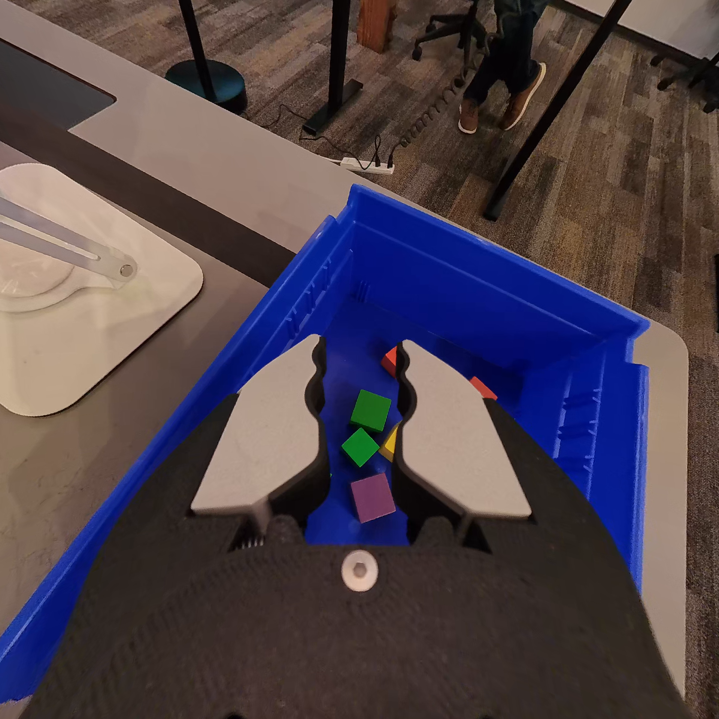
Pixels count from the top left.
Q1. Is the spot at pixel x=465, y=40 located more distant from the camera compared to the grey table located at x=194, y=155? (Y/N)
A1. Y

Q2. Are the camera and the purple cube located at x=371, y=497 less than 0.11 metres apart? (Y/N)
A2. N

Q3. What's the camera depth reading for the spot at pixel x=411, y=134? [m] Roughly is fine. Use a full sentence.
A3. The camera sees the spot at pixel x=411, y=134 at a depth of 1.7 metres.

Q4. I need the actual distance from the grey table located at x=194, y=155 to the purple cube located at x=371, y=497, not the on-screen one. [m] Roughly is fine. Use a full sentence.
A4. A straight line from the grey table located at x=194, y=155 to the purple cube located at x=371, y=497 would be 0.4 metres long.

Q5. How far from the camera would you say the spot at pixel x=570, y=104 is? [m] Roughly is fine. Use a full sentence.
A5. The image puts the spot at pixel x=570, y=104 at a depth of 2.1 metres.

Q6. Need depth of the spot at pixel x=457, y=124 from the camera. [m] Roughly is fine. Use a full sentence.
A6. The camera depth at the spot at pixel x=457, y=124 is 1.8 metres.

Q7. How far off is the spot at pixel x=293, y=121 from whoever took this picture? [m] Roughly is fine. Use a full sentence.
A7. The camera's distance to the spot at pixel x=293, y=121 comes out to 1.6 metres.

